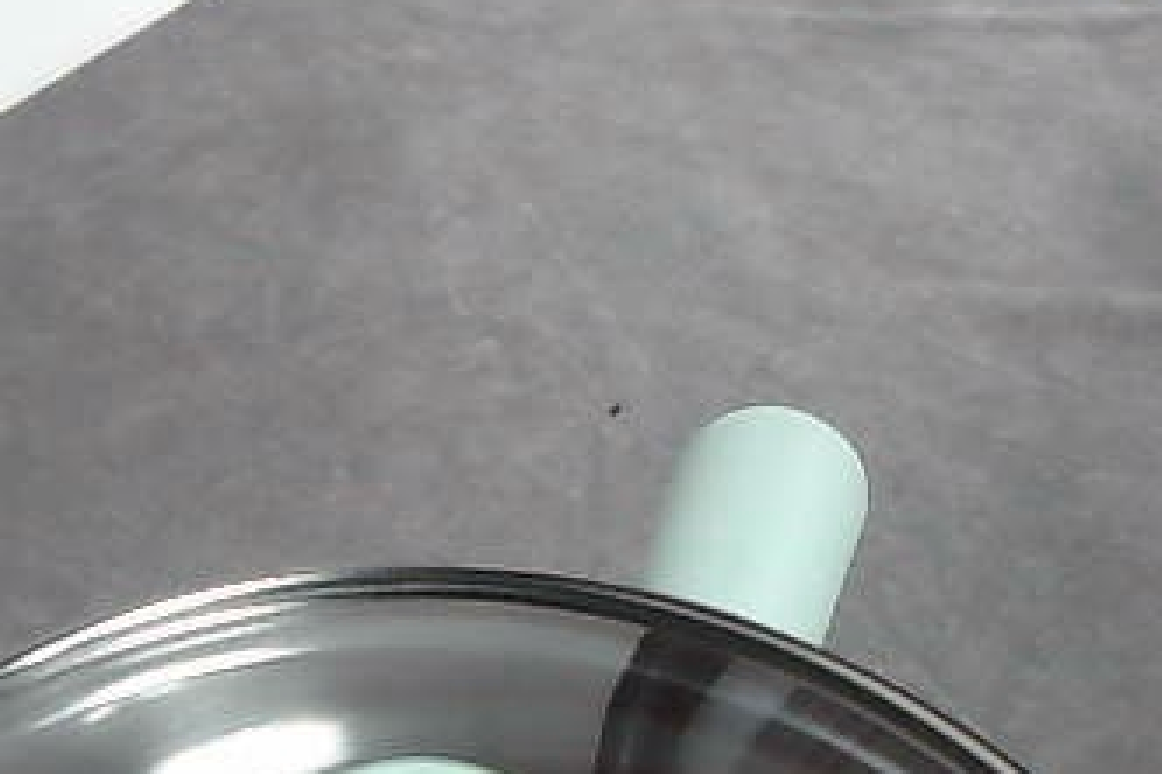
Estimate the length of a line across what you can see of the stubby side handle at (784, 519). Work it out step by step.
Actual span: about 3.1 cm
Endpoints: (673, 482), (859, 544)
Apparent span = sqrt((859 - 673)^2 + (544 - 482)^2) = 196 px
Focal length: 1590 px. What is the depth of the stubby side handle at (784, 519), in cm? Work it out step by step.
Distance from the camera = focal length * actual span / apparent span = 1590 * 3.1 / 196 = 25.1 cm
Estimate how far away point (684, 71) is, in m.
0.628
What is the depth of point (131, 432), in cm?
46.2
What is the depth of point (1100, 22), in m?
0.649
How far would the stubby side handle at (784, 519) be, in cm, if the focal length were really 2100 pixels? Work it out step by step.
Distance from the camera = focal length * actual span / apparent span = 2100 * 3.1 / 196 = 33.2 cm
